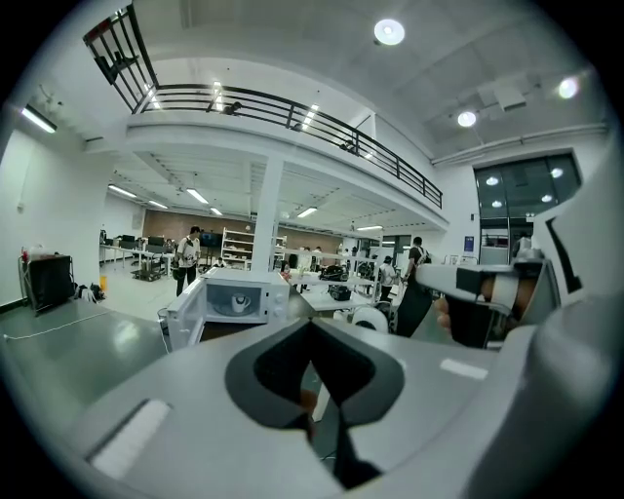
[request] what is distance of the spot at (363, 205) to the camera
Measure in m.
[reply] 3.651 m
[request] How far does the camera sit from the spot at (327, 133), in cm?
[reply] 208.6 cm
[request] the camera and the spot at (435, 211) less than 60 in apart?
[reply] no
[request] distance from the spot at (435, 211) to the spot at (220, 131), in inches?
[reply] 182.4 in
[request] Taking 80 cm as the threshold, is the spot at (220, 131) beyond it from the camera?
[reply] yes
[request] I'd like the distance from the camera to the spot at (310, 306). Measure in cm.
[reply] 106.7 cm
